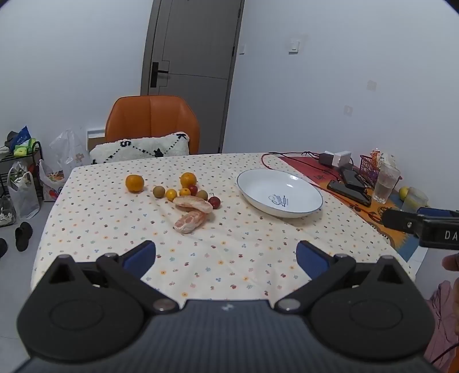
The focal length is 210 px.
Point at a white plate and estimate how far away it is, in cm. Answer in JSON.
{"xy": [281, 194], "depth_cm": 52.8}
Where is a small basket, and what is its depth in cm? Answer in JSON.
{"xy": [369, 171], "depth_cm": 78.2}
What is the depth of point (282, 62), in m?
1.32
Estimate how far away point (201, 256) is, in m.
0.32
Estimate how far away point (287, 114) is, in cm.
138.3
